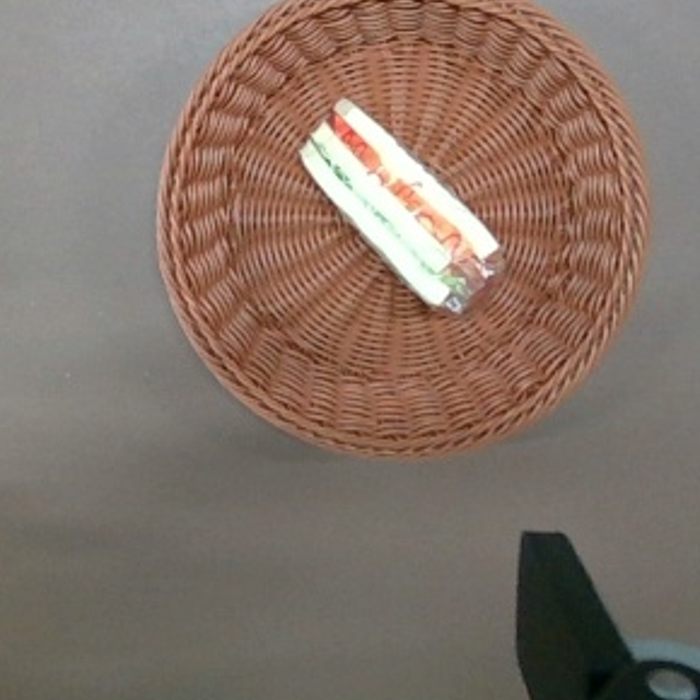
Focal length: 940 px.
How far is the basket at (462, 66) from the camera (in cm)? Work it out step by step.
Actual span ~ 28.8 cm
Opposite edges: (160, 212), (645, 212)
Span in the image = 645 - 160 = 485 px
Depth = focal length * actual span / span in the image = 940 * 28.8 / 485 = 55.8 cm
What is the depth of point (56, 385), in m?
0.63
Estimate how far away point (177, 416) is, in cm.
62.7
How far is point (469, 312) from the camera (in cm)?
60.8
